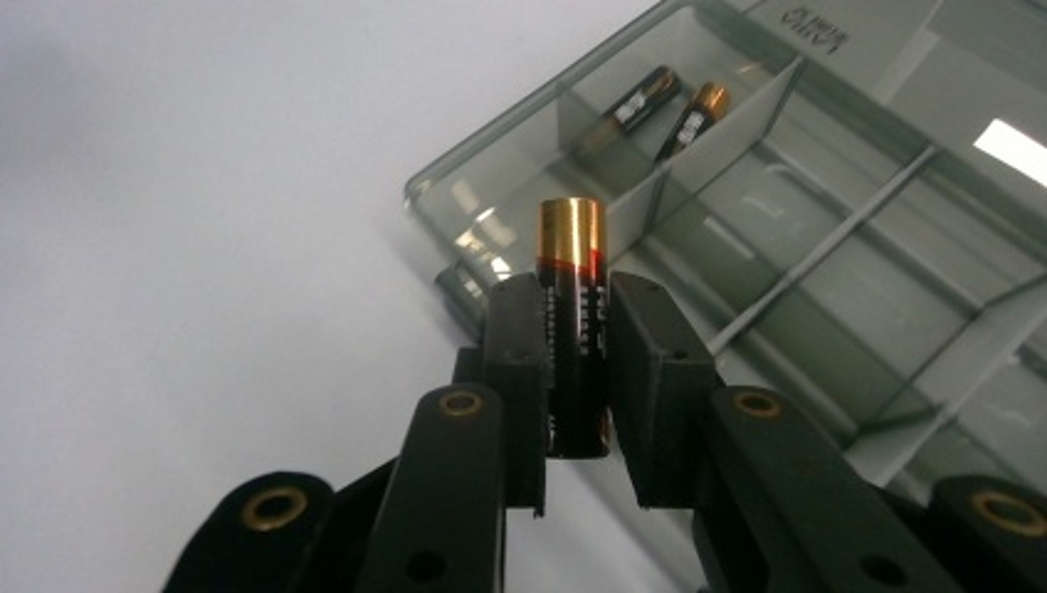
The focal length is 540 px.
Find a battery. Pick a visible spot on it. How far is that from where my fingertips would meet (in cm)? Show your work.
Where the fingertips would meet: pixel (565, 327), depth ~ 11.2 cm
Battery: pixel (571, 235), depth ~ 10.6 cm
Forward = object depth - fingertip depth = 10.6 - 11.2 = -0.6 cm
Right of the fingertips ~ 0.1 cm
Down from the fingertips ~ -1.8 cm
Total distance = sqrt(forward**2 + right**2 + down**2) = sqrt((-0.6)**2 + 0.1**2 + (-1.8)**2) = 1.9 cm
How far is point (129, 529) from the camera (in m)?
0.175
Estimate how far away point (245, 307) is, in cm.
20.2
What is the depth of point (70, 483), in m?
0.183
